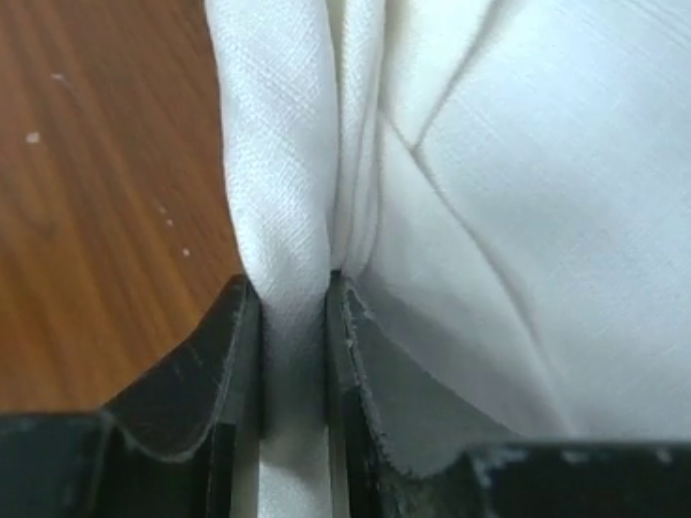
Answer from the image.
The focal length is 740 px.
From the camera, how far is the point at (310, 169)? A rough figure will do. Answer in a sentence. Its depth is about 128 mm.
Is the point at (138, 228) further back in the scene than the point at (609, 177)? yes
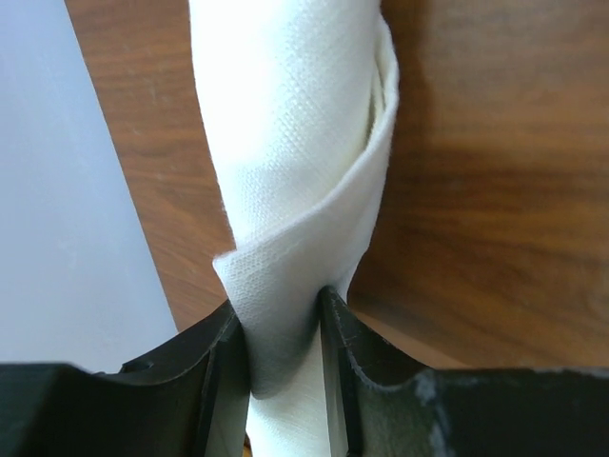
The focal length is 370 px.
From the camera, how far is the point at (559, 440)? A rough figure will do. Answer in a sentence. Its depth is about 30 mm.
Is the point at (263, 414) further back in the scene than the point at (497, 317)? yes
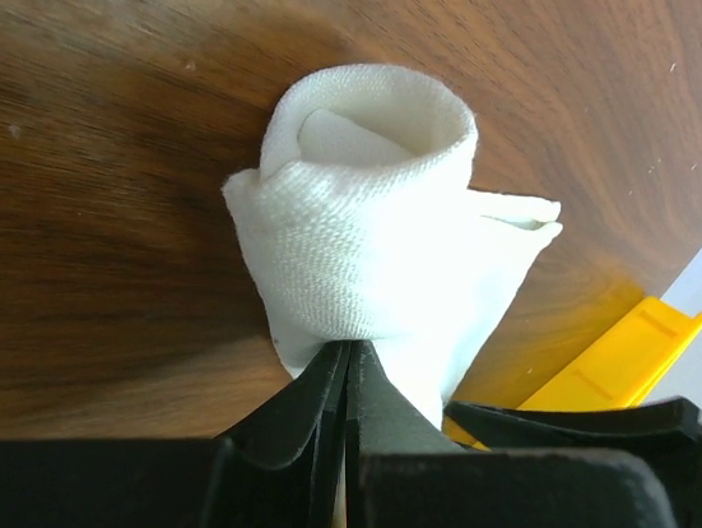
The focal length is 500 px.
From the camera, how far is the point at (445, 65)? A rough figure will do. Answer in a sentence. Its depth is about 126 mm.
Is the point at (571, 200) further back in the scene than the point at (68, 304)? yes
